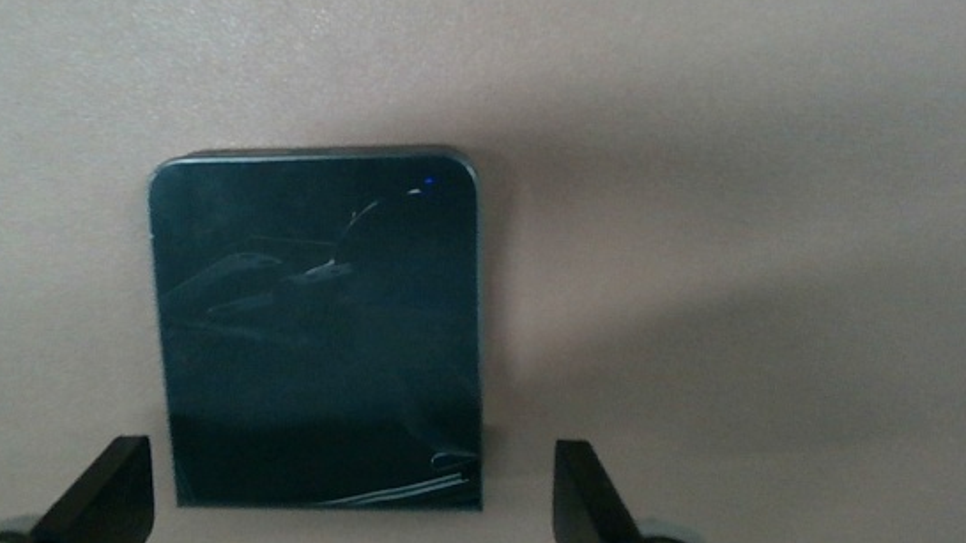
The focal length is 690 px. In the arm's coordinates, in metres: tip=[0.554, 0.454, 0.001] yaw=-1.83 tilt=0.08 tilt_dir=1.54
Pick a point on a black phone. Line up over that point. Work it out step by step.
Black phone: pixel (315, 329)
Going straight down, the gripper lands at: (359, 457)
Gap right in the picture ≈ -0.008 m
Gap up in the picture ≈ 0.034 m
Picture right, in the arm's axes = (cos(yaw), sin(yaw)) = (cos(-1.83), sin(-1.83)) = (-0.256, -0.967)
Picture up, in the arm's axes = (-sin(yaw), cos(yaw)) = (0.967, -0.256)
Move = gap right · picture right + gap up · picture up = -0.008 · (-0.256, -0.967) + 0.034 · (0.967, -0.256) = (0.035, -0.001) m
Target = tip + move = (0.554, 0.454) + (0.035, -0.001) = (0.589, 0.453) m
Length of the move = √(0.035² + (-0.001)²) = 0.035 m
Already lined up (within 0.02 m)? 0.035 ≥ 0.02, so no
